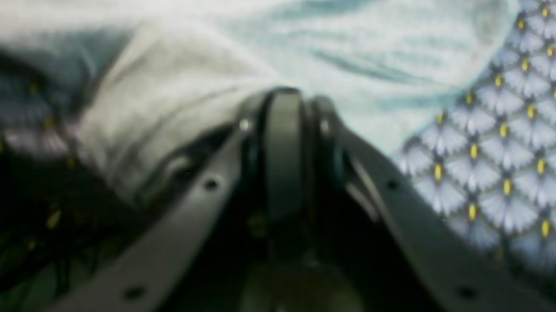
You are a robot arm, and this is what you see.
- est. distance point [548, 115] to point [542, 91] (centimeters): 1.9
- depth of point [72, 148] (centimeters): 22.1
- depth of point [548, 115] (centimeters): 24.1
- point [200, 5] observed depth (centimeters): 27.1
